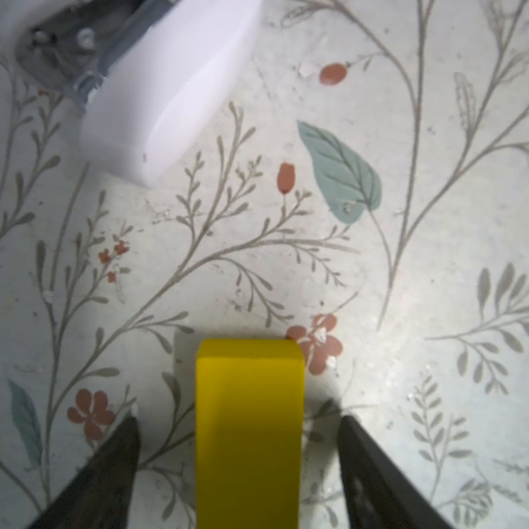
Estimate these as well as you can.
Lining up the fingers on the yellow block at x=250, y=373 means moving them 0.004 m to the right and 0.027 m up.
